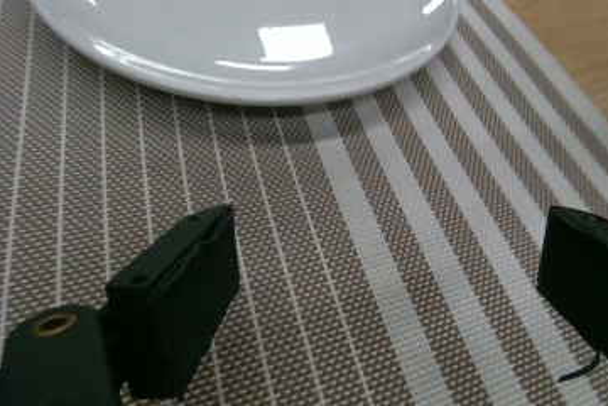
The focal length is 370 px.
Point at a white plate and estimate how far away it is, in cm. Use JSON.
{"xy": [252, 43], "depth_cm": 16.9}
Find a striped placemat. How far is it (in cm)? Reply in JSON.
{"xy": [353, 279], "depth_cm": 12.2}
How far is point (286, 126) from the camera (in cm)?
15.1
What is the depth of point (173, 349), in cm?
6.4
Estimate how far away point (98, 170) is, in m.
0.128
